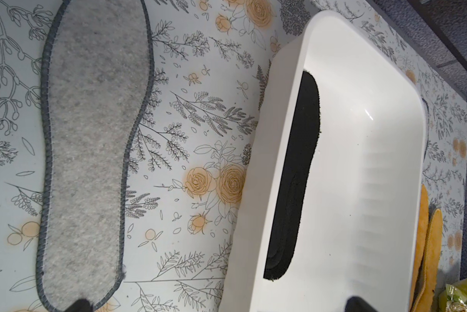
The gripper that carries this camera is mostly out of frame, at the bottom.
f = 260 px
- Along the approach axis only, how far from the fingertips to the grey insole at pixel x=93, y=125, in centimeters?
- 14.1 cm
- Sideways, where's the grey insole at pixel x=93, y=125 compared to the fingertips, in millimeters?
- Left by 100 mm
